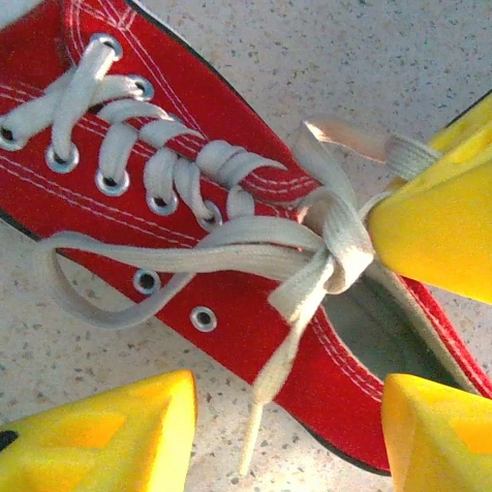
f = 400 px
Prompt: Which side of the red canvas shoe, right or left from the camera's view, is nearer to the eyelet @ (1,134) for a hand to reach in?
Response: Left

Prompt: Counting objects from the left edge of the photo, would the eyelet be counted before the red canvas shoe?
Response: Yes

